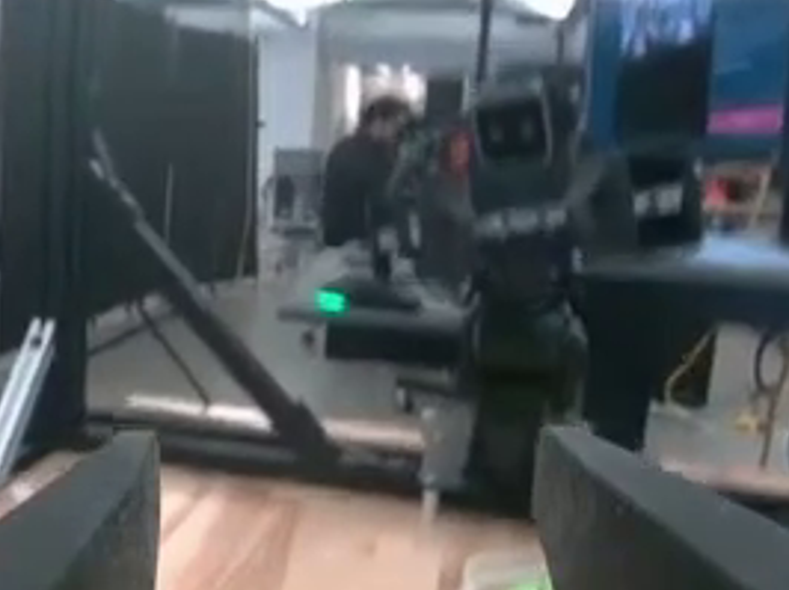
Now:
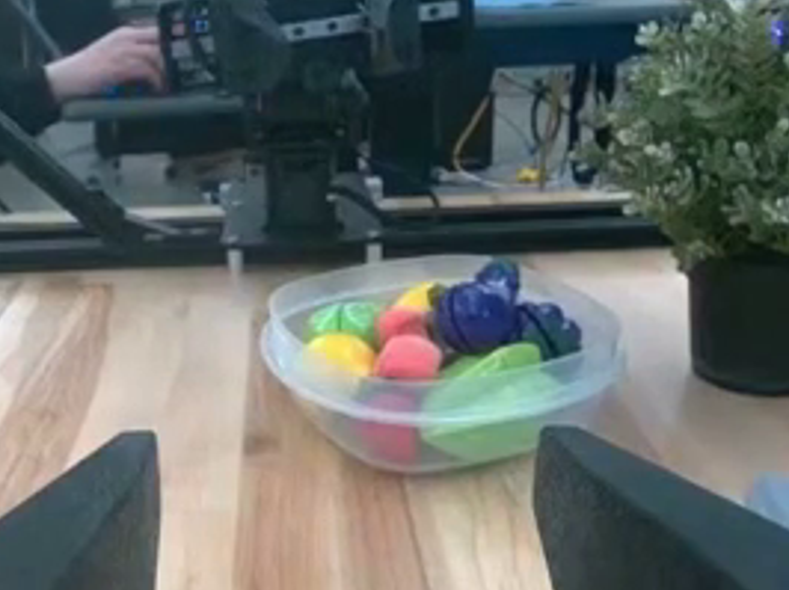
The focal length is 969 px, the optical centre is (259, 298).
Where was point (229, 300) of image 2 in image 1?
[419, 547]
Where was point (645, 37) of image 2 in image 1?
out of view
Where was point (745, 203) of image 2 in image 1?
out of view
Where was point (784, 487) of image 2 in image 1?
out of view
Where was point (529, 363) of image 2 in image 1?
out of view
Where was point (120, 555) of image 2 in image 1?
on the gripper
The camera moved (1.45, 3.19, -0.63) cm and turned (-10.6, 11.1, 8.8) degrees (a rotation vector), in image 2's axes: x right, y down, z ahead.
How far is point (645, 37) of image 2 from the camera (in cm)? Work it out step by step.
In image 1: out of view, so can't triangulate
Depth by eye ~ 49.1 cm
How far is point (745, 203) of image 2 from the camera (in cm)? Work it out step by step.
In image 1: out of view, so can't triangulate
Depth by eye ~ 43.8 cm
